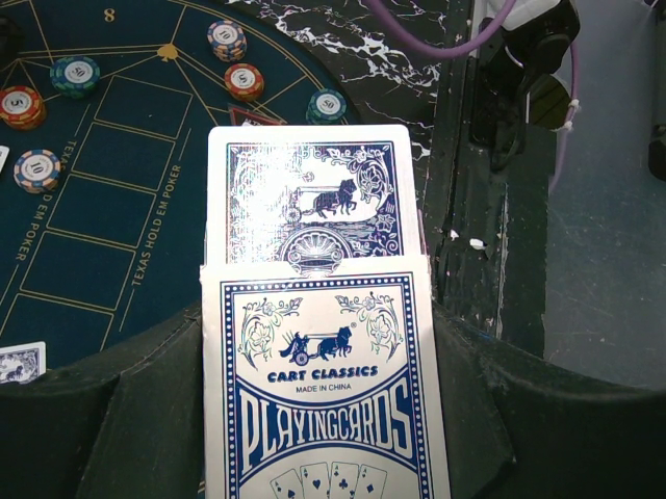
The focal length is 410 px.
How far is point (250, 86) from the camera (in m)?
0.445
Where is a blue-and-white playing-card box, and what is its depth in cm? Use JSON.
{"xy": [325, 405], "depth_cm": 10.8}
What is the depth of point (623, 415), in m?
0.032
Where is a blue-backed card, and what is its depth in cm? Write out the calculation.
Location: (310, 198)
Edge pixels: (209, 201), (415, 199)
Apparent span = √((415 − 209)² + (201 − 199)²) = 206 px
Actual span ≈ 6.2 cm
Depth = focal length × actual span / apparent span = 410 × 6.2 / 206 = 12.3 cm
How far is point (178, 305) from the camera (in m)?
0.391
